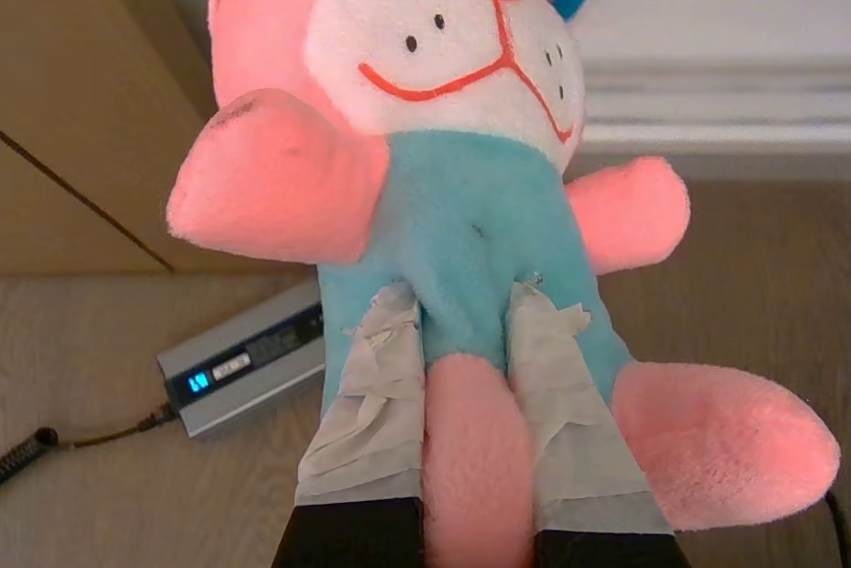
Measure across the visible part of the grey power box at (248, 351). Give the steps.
Physical size ≈ 10.5 cm
Endpoints: (232, 319), (272, 399)
Size in pixels = √((272 − 232)² + (399 − 319)²) = 89 px
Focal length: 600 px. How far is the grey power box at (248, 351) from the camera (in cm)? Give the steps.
Distance from the camera = focal length × physical size / size in pixels = 600 × 10.5 / 89 = 70.8 cm
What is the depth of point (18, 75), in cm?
38.3
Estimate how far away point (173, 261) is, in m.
0.709
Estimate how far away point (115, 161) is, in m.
0.484
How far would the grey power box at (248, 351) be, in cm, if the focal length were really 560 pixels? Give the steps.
Distance from the camera = focal length × physical size / size in pixels = 560 × 10.5 / 89 = 66.1 cm
